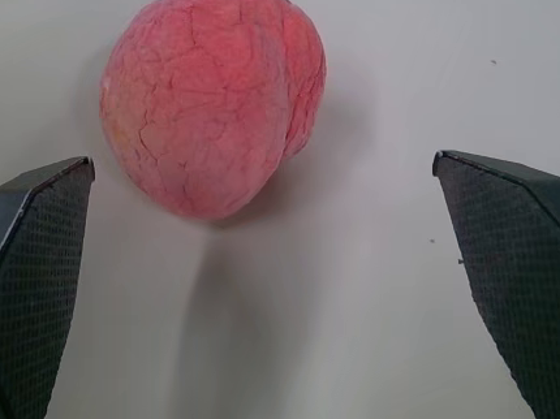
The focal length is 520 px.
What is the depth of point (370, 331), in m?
0.13
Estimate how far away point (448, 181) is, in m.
0.10
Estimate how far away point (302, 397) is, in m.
0.12
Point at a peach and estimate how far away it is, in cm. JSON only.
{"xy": [212, 96], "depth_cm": 12.2}
